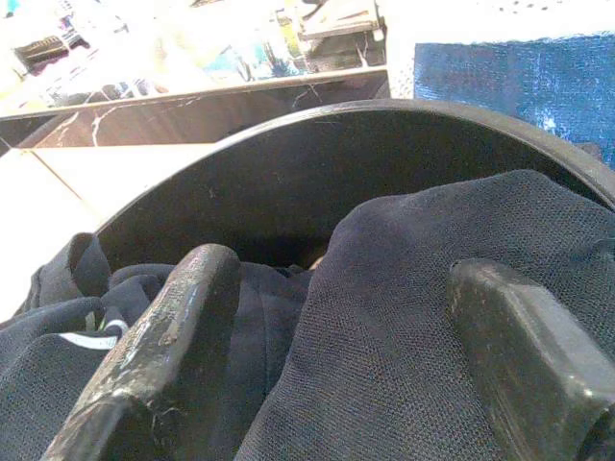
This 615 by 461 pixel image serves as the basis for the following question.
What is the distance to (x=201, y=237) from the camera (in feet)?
0.97

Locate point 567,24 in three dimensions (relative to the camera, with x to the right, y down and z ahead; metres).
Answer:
(0.157, -0.125, 0.240)

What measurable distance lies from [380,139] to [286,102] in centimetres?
33.6

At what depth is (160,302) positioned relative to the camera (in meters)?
0.07

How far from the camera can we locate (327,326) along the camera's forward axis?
120mm

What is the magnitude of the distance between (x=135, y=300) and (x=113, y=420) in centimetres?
13.8

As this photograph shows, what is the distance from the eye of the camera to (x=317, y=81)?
1.642ft

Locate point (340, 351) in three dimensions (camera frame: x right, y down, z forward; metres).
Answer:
(0.009, 0.035, 0.112)

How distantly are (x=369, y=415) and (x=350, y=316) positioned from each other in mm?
30

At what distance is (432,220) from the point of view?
5.29 inches

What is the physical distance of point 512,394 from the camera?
0.07 m

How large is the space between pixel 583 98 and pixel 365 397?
0.920ft

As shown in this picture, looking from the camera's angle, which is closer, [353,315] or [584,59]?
[353,315]

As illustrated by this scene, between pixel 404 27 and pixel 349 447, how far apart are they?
1.065 feet

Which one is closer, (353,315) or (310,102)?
(353,315)

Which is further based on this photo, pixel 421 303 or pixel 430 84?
pixel 430 84

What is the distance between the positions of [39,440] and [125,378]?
3.09 inches

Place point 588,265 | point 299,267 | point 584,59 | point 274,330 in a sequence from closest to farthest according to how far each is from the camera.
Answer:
point 588,265 → point 274,330 → point 584,59 → point 299,267

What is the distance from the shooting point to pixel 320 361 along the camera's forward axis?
0.11 meters

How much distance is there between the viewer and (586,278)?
0.10m

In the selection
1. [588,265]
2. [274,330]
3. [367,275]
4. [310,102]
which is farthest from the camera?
[310,102]

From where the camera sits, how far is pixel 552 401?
2.42 inches

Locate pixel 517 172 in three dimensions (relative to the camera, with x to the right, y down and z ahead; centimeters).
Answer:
(6.7, -1.8, 12.7)
